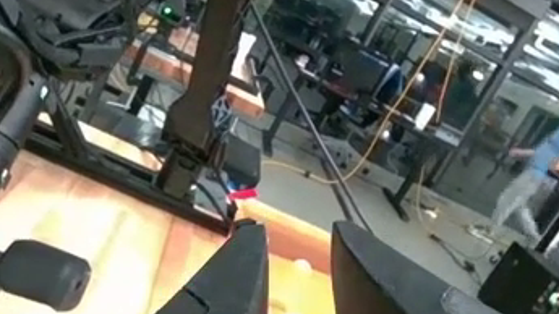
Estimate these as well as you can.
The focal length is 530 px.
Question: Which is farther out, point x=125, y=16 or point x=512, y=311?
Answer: Point x=512, y=311 is the farther one.

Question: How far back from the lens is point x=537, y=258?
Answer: Somewhere near 332 cm.

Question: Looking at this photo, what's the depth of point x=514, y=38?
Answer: 470 cm from the camera.

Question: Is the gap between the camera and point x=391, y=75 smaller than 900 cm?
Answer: yes

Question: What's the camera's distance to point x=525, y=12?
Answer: It's roughly 464 cm from the lens.

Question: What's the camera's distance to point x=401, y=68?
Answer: Depth: 456 cm.

